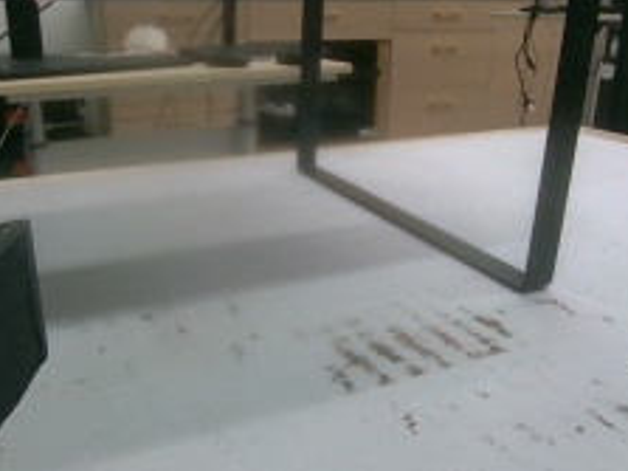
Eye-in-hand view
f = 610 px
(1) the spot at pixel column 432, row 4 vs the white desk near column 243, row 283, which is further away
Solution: I'd go with the spot at pixel column 432, row 4.
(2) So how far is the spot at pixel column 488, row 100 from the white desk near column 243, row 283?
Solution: Best guess: 2814 mm.
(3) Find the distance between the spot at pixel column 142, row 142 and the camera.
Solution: About 1693 mm.
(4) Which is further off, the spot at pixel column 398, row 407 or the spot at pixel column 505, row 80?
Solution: It would be the spot at pixel column 505, row 80.
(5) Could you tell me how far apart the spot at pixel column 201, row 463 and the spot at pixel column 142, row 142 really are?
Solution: Looks like 1636 mm.
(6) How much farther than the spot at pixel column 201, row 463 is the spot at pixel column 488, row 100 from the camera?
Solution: The spot at pixel column 488, row 100 sits 2705 mm further back.
